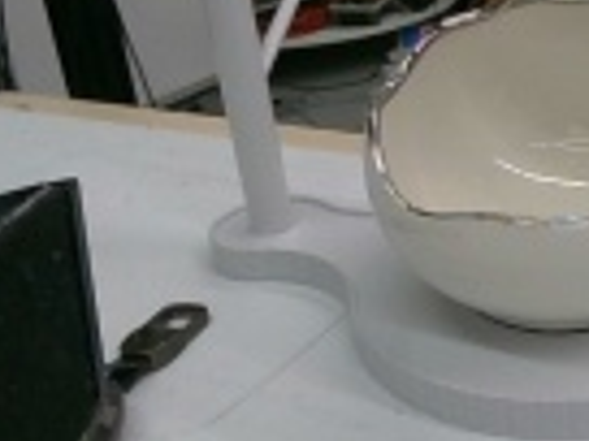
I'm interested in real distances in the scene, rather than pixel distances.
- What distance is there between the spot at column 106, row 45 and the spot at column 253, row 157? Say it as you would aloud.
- One hundred fifteen centimetres
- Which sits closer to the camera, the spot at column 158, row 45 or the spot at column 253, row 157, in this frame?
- The spot at column 253, row 157
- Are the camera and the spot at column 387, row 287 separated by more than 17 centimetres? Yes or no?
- Yes
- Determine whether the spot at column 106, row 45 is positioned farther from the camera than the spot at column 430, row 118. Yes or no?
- Yes
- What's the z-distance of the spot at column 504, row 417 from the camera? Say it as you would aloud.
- Thirty centimetres
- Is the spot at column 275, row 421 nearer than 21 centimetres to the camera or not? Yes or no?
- No
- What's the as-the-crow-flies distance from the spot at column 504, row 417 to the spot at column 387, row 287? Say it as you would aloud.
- Eight centimetres
